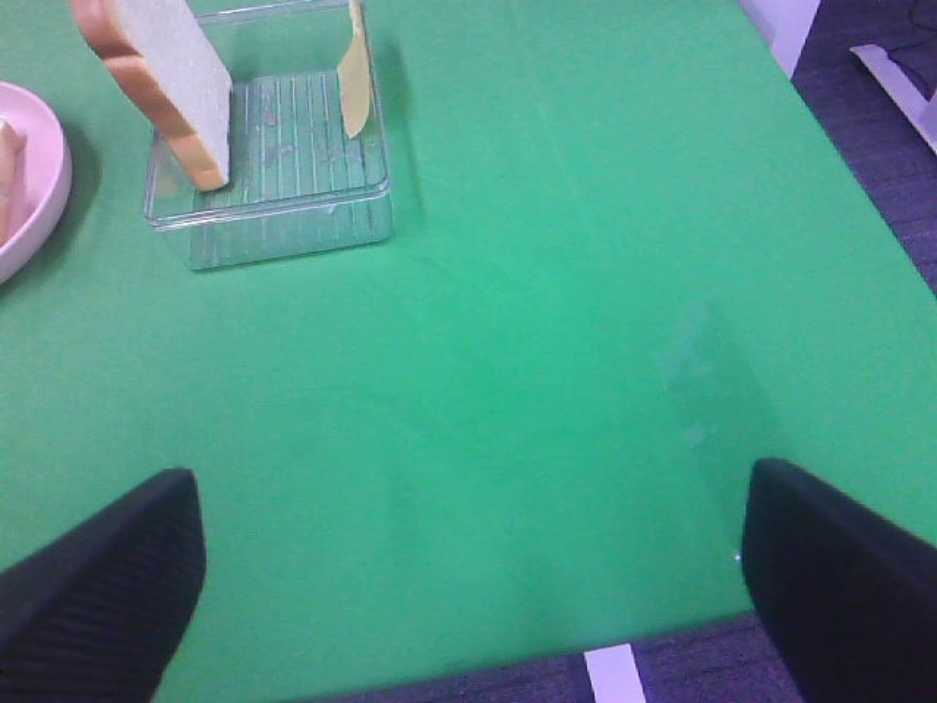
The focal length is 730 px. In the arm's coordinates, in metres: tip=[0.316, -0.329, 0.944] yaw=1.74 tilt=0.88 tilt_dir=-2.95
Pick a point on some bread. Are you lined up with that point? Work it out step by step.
Bread: at (161, 79)
Spot straight below the gripper: (465, 650)
Gap right in the image ≈ -0.163 m
Gap up in the image ≈ 0.278 m
Image right, in the arm's axes = (cos(yaw), sin(yaw)) = (cos(1.74), sin(1.74)) = (-0.168, 0.986)
Image up, in the arm's axes = (-sin(yaw), cos(yaw)) = (-0.986, -0.168)
Move = gap right × image right + gap up × image up = -0.163 × (-0.168, 0.986) + 0.278 × (-0.986, -0.168) = (-0.247, -0.207) m
Goal = tip + move = (0.316, -0.329) + (-0.247, -0.207) = (0.069, -0.536) m
Distance to move = √((-0.247)² + (-0.207)²) = 0.322 m
Lined up (within 0.02 m)? 0.322 ≥ 0.02, so no
